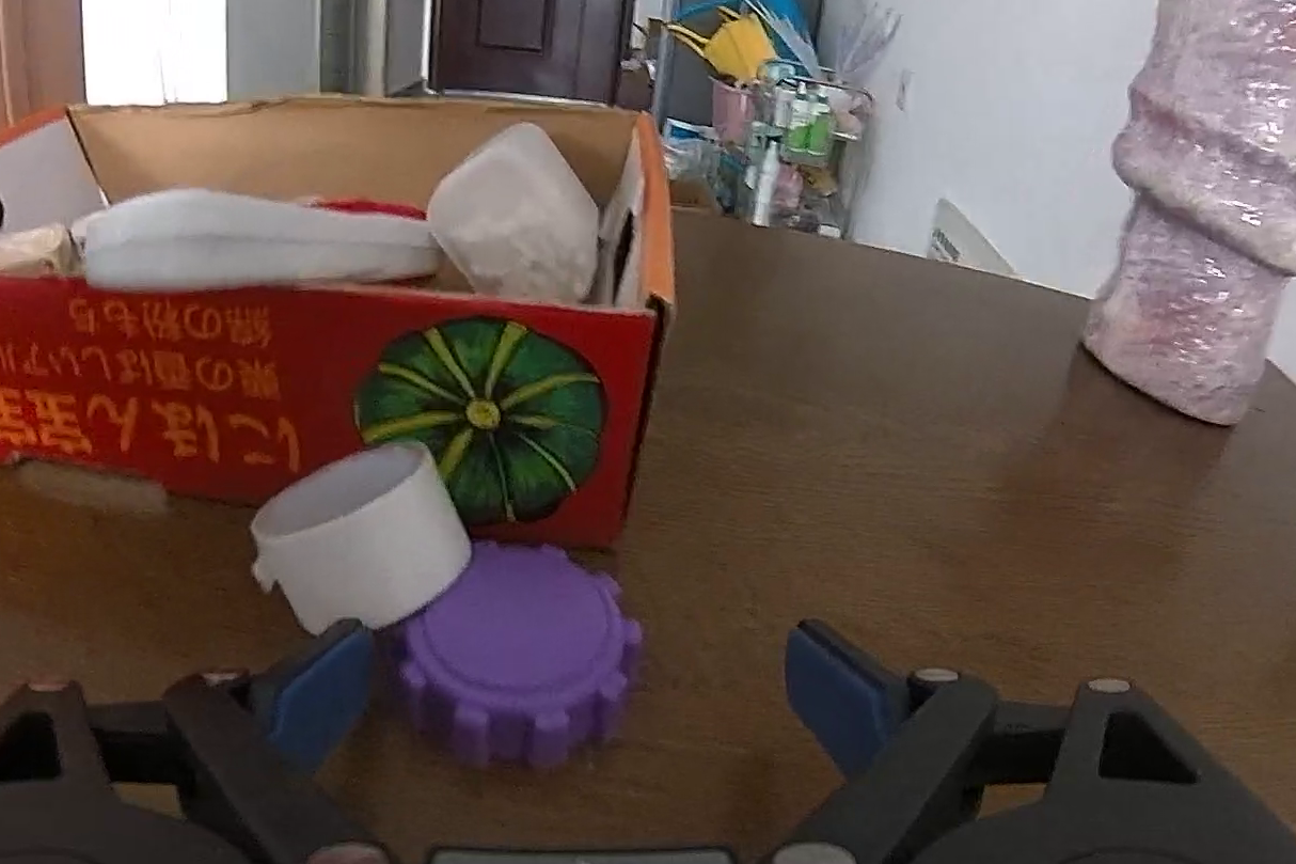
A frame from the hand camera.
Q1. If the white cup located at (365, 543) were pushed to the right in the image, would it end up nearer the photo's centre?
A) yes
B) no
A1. A) yes

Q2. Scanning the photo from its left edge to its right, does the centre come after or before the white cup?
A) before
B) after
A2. B) after

